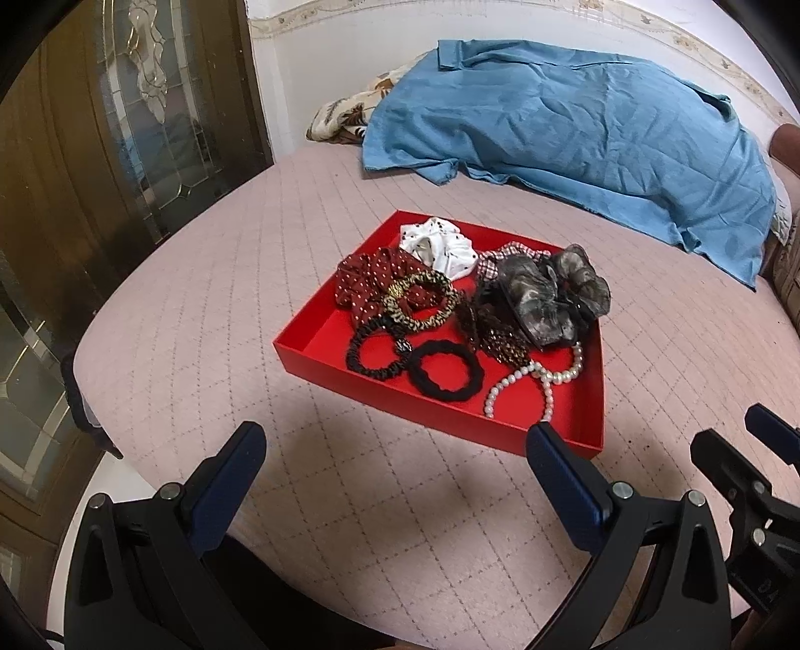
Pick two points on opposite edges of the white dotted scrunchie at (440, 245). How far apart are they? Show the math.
Actual span: about 8.1 cm
Edges: (409, 224), (474, 268)
Span in pixels = sqrt((474 - 409)^2 + (268 - 224)^2) = 78 px
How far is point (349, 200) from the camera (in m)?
0.467
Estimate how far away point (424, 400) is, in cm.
18.2
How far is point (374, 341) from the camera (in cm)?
25.4
